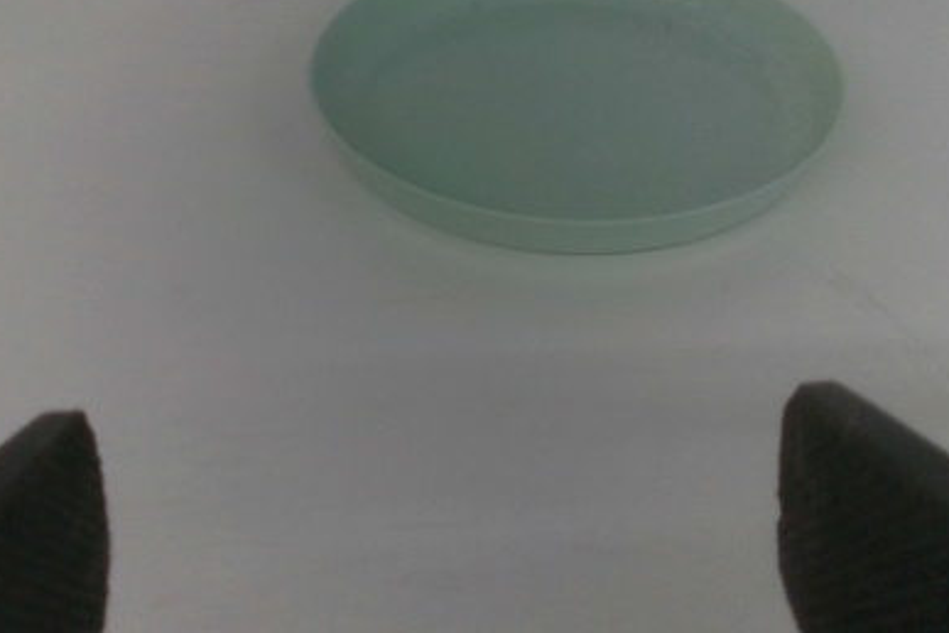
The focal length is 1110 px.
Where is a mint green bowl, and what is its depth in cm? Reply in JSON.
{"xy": [577, 94], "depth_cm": 41.3}
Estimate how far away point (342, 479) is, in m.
0.278
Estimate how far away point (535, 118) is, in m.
0.402
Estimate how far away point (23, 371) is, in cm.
31.1
